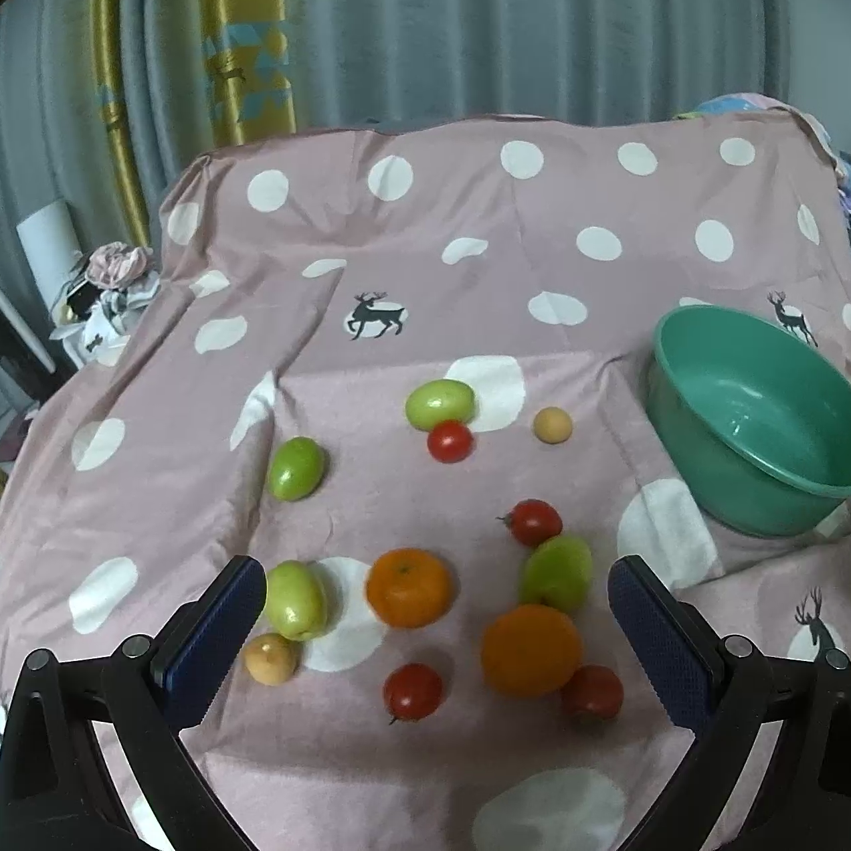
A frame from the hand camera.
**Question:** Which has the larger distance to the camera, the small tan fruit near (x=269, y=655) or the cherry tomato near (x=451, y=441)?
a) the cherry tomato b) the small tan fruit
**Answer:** a)

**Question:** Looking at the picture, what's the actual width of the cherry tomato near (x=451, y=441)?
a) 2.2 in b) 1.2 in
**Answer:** b)

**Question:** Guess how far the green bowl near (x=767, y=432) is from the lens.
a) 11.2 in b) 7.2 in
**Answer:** a)

